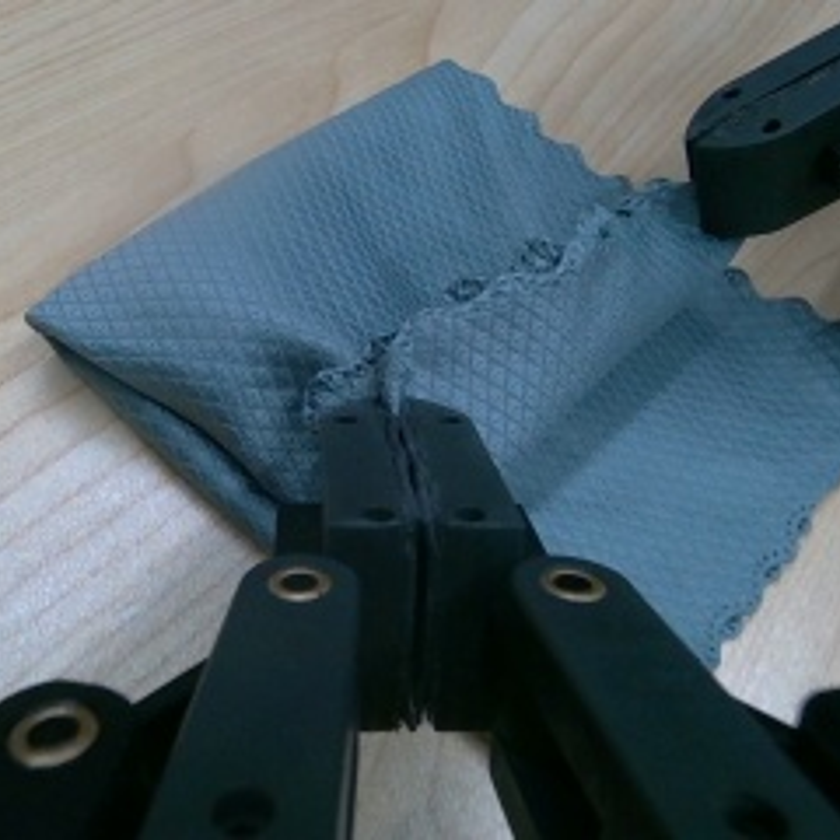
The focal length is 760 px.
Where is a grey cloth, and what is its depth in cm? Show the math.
Position in the image: (414, 260)
Endpoints: (206, 189), (781, 563)
Size in pixels = sqrt((781 - 206)^2 + (563 - 189)^2) = 686 px
Actual size ≈ 11.5 cm
Distance from the camera = focal length * actual size / size in pixels = 760 * 11.5 / 686 = 12.7 cm
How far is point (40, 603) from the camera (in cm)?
11.2
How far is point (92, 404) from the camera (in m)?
0.132
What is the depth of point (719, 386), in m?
0.150
